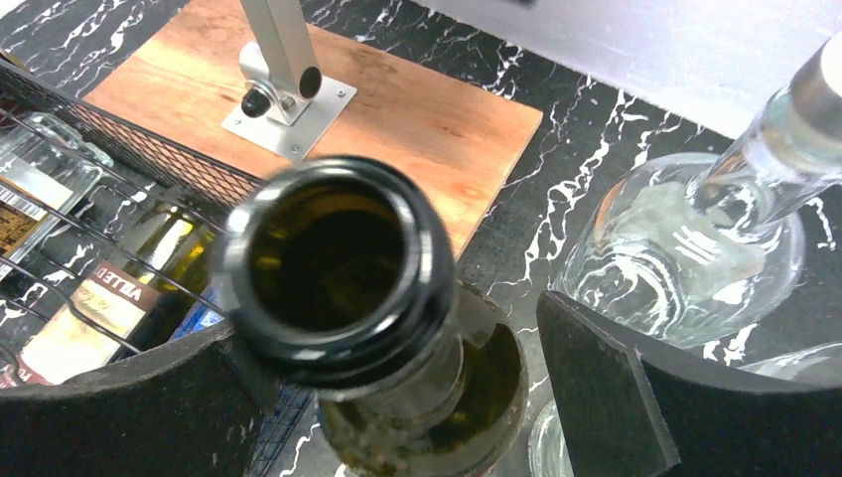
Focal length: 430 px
Query: To centre the cap at (816,79) by extending the frame, which side should I extend, right or left? Format: JSON
Result: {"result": "right"}
Query: If my eyes are on the wine bottle at (124,297) and I'm where the camera is, should I glance right or left to spot the cap at (816,79)? Format: JSON
Result: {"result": "right"}
Query: To group a napkin with the wine bottle at (124,297), which side of the photo, left or right, should it be placed on? Format: JSON
Result: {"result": "left"}
Query: If the picture were mirrored top-to-bottom, would the wine bottle at (124,297) then sit nearer the top edge than the cap at (816,79)? Format: JSON
Result: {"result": "yes"}
